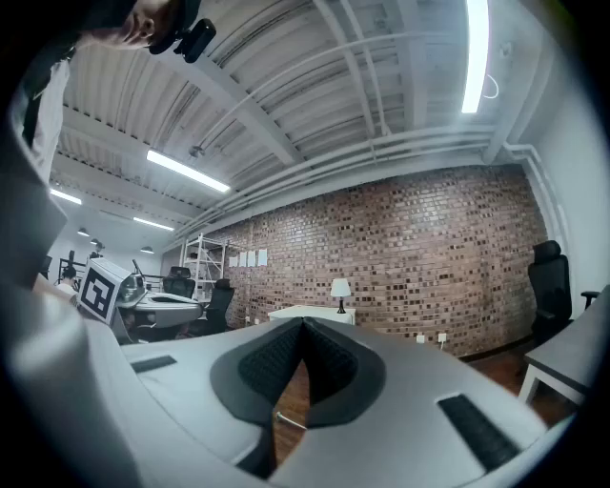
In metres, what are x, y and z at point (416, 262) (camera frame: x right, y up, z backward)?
(1.177, -0.216, -1.283)

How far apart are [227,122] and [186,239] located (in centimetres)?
459.5

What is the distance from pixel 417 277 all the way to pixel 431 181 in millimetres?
1158

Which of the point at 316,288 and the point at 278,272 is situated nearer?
the point at 316,288

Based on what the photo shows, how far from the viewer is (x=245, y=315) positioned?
2.265 meters

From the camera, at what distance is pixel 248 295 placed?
7.600 feet

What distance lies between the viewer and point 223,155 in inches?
70.79

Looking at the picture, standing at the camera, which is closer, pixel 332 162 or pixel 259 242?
pixel 332 162

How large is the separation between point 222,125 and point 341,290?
2.350m

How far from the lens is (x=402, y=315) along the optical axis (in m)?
1.231

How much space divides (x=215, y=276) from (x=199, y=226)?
2.034 m

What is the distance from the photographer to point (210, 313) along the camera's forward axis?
5.569ft

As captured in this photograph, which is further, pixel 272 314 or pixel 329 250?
pixel 329 250

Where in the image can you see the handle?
(288, 420)

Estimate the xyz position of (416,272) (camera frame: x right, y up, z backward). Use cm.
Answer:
(117.7, -31.4, -126.0)

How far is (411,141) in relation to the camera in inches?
49.39

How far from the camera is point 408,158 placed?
1483 millimetres

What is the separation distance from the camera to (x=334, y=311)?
1462 mm
